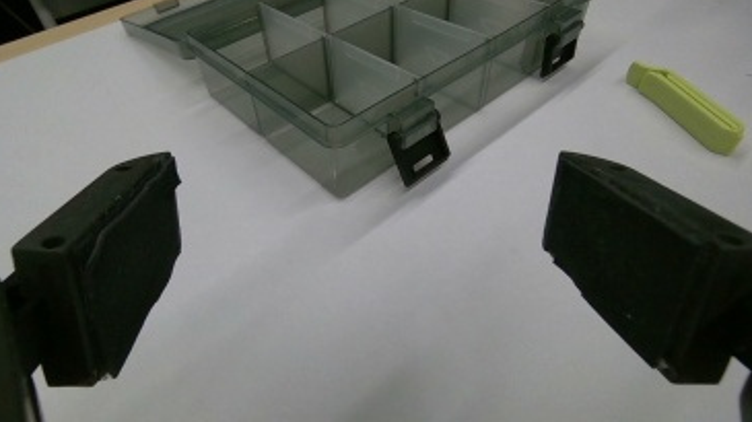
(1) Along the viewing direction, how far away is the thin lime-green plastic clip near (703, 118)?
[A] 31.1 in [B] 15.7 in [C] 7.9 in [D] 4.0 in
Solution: [C] 7.9 in
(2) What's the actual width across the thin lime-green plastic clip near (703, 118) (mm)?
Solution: 17 mm
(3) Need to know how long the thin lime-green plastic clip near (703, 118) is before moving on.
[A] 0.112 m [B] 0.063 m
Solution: [B] 0.063 m
